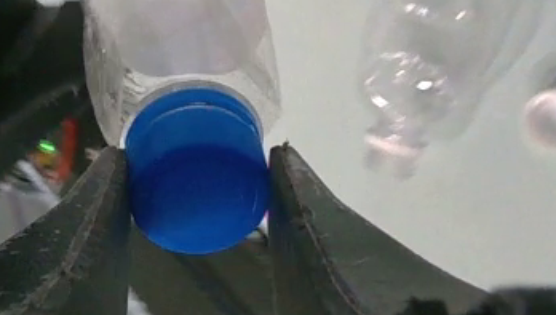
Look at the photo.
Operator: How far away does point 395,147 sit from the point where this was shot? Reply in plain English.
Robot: The z-distance from the camera to point 395,147 is 0.377 m.
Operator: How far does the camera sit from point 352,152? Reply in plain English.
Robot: The distance between the lens and point 352,152 is 0.433 m.
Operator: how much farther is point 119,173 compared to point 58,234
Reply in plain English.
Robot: With point 58,234 set to zero depth, point 119,173 sits at 0.030 m.
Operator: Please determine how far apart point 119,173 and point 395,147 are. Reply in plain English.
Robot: The segment joining point 119,173 and point 395,147 has a length of 0.268 m.
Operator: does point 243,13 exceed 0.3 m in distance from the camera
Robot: no
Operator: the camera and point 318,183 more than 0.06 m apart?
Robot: yes
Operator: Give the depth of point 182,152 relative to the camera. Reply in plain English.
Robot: Seen from the camera, point 182,152 lies at a depth of 0.132 m.
